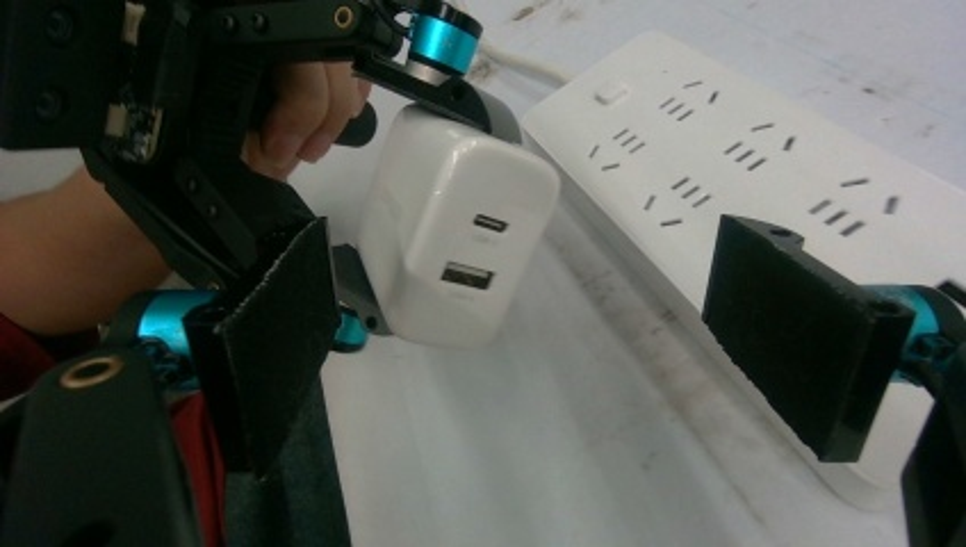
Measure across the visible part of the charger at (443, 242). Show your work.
Physical size ~ 5.2 cm
Edges: (406, 339), (485, 135)
Size in pixels = sqrt((485 - 406)**2 + (339 - 135)**2) = 219 px
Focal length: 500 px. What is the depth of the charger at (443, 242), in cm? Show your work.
Distance from the camera = focal length * physical size / size in pixels = 500 * 5.2 / 219 = 11.9 cm
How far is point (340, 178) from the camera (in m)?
0.348
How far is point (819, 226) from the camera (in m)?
0.164
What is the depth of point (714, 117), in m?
0.205
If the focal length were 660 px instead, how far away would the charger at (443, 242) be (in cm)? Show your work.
Distance from the camera = focal length * physical size / size in pixels = 660 * 5.2 / 219 = 15.7 cm
